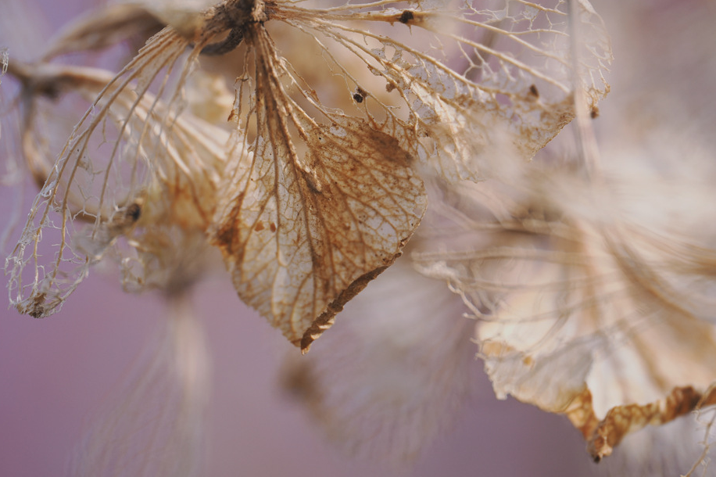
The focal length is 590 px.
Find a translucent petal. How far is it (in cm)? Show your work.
Location: (310, 206)
Endpoints: (262, 29), (317, 336)
Apparent size = √((317 − 262)² + (336 − 29)²) = 312 px
Real size ≈ 1.5 cm
Distance = focal length × real size / apparent size = 590 × 1.5 / 312 = 2.8 cm
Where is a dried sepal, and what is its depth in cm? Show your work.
Location: (460, 48)
Endpoints: (275, 8), (606, 84)
Apparent size = √((606 − 275)² + (84 − 8)²) = 340 px
Real size ≈ 1.6 cm
Distance = focal length × real size / apparent size = 590 × 1.6 / 340 = 2.8 cm
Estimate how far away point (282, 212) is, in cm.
2.9
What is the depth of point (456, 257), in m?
0.041
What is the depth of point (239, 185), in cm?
3.0
